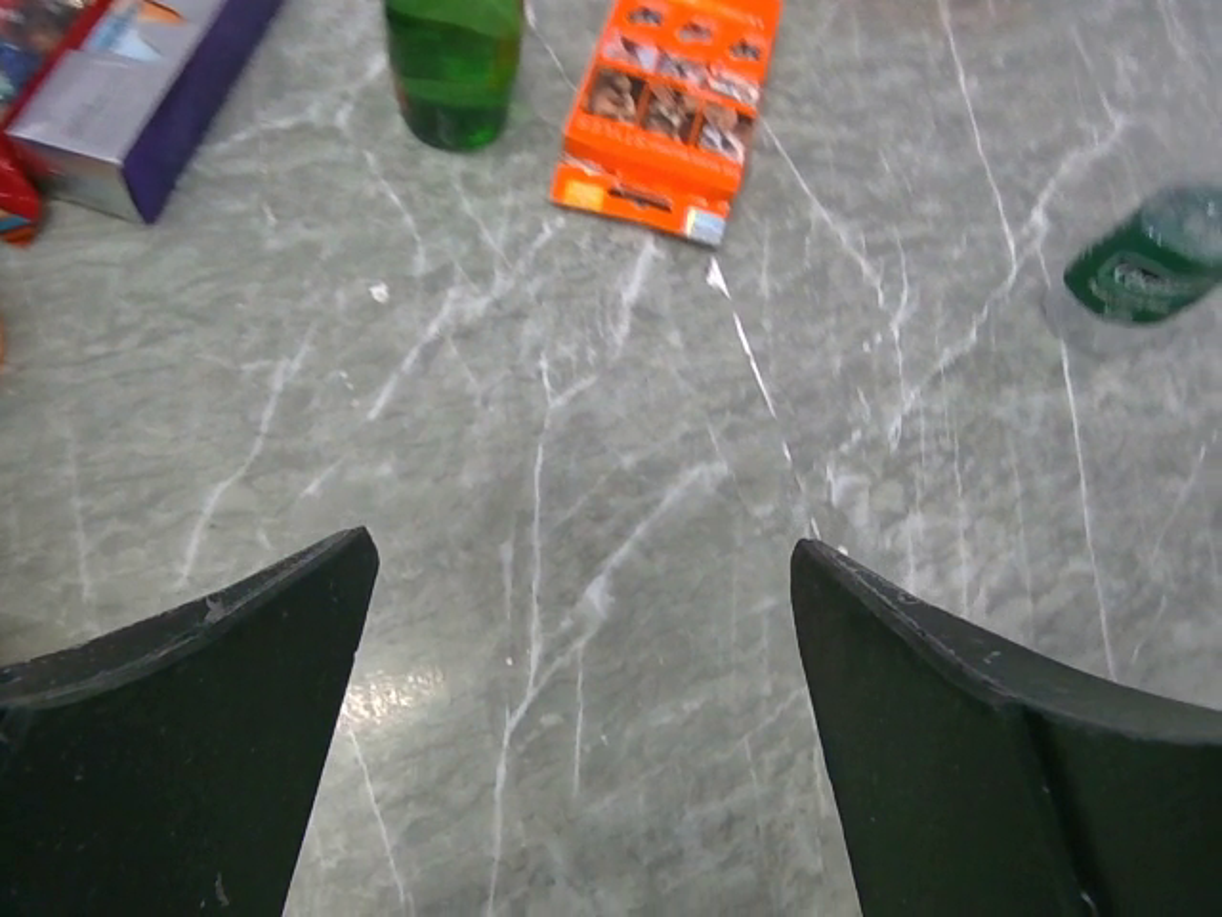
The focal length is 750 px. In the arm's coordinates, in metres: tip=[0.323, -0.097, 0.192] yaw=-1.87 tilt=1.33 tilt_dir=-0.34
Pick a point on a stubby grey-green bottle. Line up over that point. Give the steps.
Stubby grey-green bottle: at (1156, 266)
Where the gripper would land: (515, 690)
Offset right in the picture: about 0.298 m
Offset up in the picture: about 0.203 m
Picture right, in the arm's axes = (cos(yaw), sin(yaw)) = (cos(-1.87), sin(-1.87)) = (-0.295, -0.956)
Picture up, in the arm's axes = (-sin(yaw), cos(yaw)) = (0.956, -0.295)
Move = offset right * picture right + offset up * picture up = 0.298 * (-0.295, -0.956) + 0.203 * (0.956, -0.295) = (0.106, -0.345) m
Target = tip + move = (0.323, -0.097) + (0.106, -0.345) = (0.429, -0.442) m
Distance to move = sqrt(0.106^2 + (-0.345)^2) = 0.361 m
Lined up before moving (within 0.02 m)? 0.361 >= 0.02, so no
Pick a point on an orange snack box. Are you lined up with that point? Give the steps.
Orange snack box: at (663, 115)
Where the gripper would land: (515, 690)
Offset right in the picture: about 0.059 m
Offset up in the picture: about 0.305 m
Picture right, in the arm's axes = (cos(yaw), sin(yaw)) = (cos(-1.87), sin(-1.87)) = (-0.295, -0.956)
Picture up, in the arm's axes = (-sin(yaw), cos(yaw)) = (0.956, -0.295)
Move = offset right * picture right + offset up * picture up = 0.059 * (-0.295, -0.956) + 0.305 * (0.956, -0.295) = (0.274, -0.146) m
Target = tip + move = (0.323, -0.097) + (0.274, -0.146) = (0.597, -0.243) m
Distance to move = sqrt(0.274^2 + (-0.146)^2) = 0.310 m
Lined up (within 0.02 m)? 0.310 >= 0.02, so no
